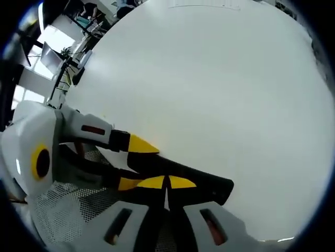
distance between pixel <135, 105> and the remote control at pixel <201, 181>	14.3 cm.
pixel <171, 151> depth from viewpoint	12.9 cm.
closer to viewer the remote control at pixel <201, 181> vs the table at pixel <209, 84>	The remote control.
